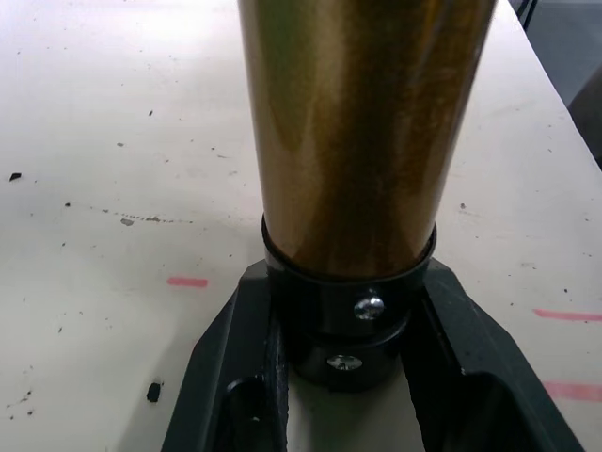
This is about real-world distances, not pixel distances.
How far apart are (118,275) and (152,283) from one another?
1.1cm

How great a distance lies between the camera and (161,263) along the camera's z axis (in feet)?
0.365

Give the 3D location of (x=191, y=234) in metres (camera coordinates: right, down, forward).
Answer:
(-0.035, 0.003, 0.118)

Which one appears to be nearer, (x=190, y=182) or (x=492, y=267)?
(x=492, y=267)

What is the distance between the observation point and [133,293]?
0.105 metres

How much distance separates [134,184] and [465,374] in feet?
0.397

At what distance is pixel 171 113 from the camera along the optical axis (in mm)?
161

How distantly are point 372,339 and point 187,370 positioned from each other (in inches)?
1.30

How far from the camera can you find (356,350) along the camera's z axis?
0.069m

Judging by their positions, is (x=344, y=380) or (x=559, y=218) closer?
(x=344, y=380)

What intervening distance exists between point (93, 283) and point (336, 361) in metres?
0.076

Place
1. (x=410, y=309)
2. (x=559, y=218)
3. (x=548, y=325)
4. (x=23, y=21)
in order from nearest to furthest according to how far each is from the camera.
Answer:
(x=410, y=309)
(x=548, y=325)
(x=559, y=218)
(x=23, y=21)

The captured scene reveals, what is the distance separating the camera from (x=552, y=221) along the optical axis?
0.119 metres

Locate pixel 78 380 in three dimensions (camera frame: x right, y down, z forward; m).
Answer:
(-0.055, 0.039, 0.090)

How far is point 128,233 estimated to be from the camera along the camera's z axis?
0.119 meters

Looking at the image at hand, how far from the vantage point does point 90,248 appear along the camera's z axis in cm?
11.5

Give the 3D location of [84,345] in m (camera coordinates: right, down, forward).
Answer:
(-0.056, 0.032, 0.096)

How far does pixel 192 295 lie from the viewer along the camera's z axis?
104mm

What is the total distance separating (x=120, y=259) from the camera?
112mm

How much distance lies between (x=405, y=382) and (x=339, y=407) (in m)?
0.017

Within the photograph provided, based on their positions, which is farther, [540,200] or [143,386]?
[540,200]

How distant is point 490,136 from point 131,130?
0.486 ft

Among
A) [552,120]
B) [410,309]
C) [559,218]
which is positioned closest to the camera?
[410,309]
